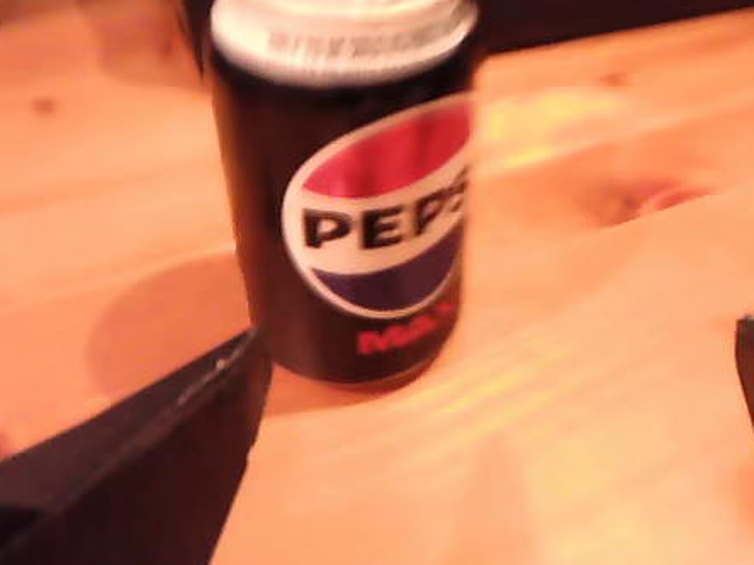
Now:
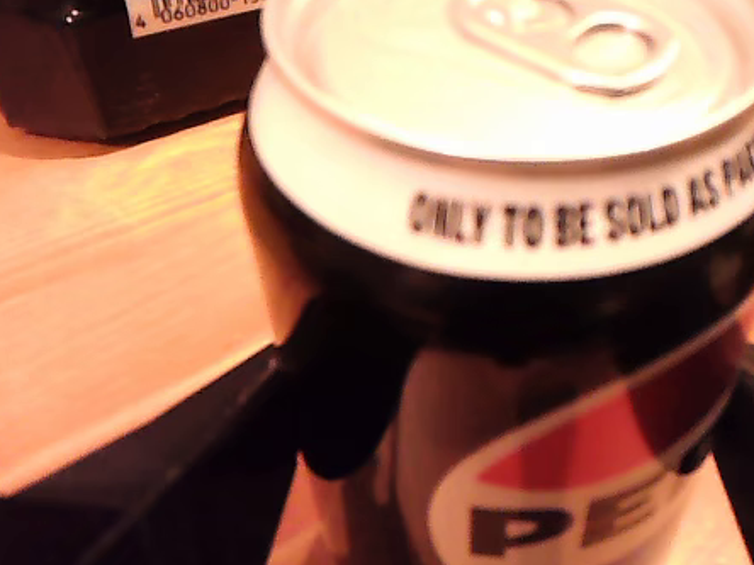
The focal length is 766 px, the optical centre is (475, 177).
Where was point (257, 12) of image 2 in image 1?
hidden
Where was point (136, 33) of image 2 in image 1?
hidden
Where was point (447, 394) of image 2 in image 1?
moved
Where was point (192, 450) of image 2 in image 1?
on the gripper
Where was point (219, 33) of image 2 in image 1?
hidden
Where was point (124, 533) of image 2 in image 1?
on the gripper
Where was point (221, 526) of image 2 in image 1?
on the gripper
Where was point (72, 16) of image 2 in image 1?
out of view
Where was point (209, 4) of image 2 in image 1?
out of view
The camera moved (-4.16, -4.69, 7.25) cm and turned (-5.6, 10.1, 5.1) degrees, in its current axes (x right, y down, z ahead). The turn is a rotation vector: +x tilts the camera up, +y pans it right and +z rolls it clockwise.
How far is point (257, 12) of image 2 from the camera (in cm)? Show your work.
Same point in image 1: hidden, so can't triangulate
Estimated depth ≈ 23.5 cm
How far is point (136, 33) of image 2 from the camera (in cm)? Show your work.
Same point in image 1: hidden, so can't triangulate
Estimated depth ≈ 21.5 cm
